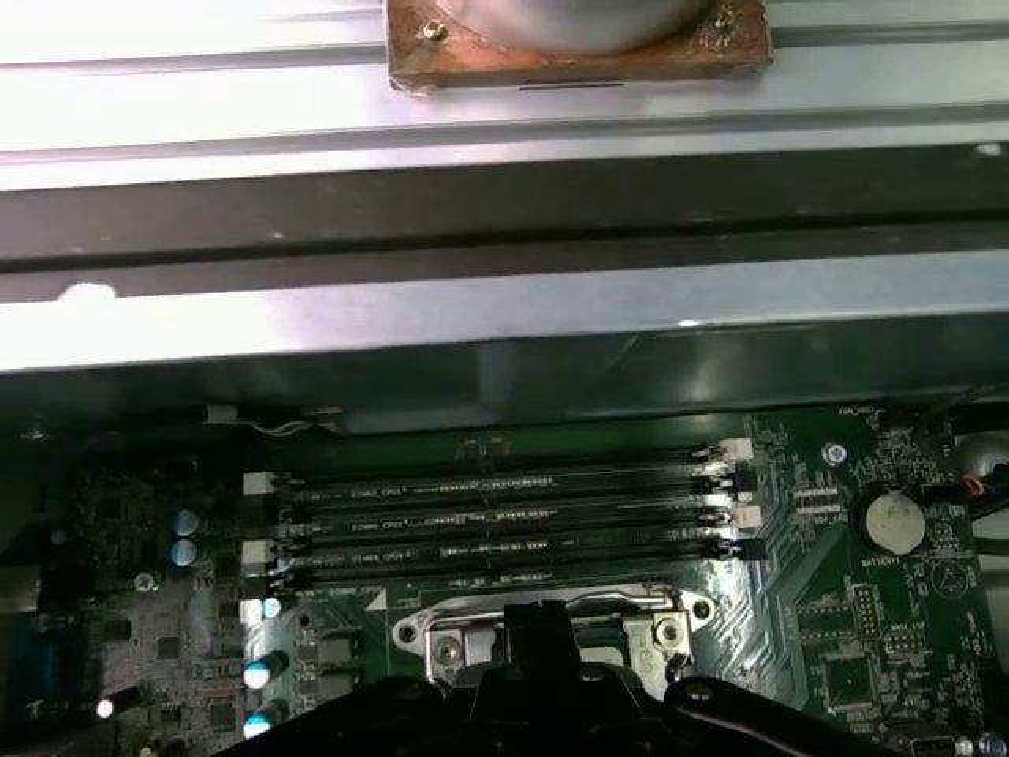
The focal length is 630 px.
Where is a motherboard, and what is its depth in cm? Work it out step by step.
Location: (782, 555)
Edges: (83, 612), (978, 567)
Size in the image = √((978 - 83)² + (612 - 567)²) = 896 px
Physical size ≈ 29.1 cm
Depth = focal length · physical size / size in the image = 630 · 29.1 / 896 = 20.5 cm
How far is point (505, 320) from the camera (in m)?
0.062
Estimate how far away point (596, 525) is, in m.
0.203
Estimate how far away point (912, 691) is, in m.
0.198
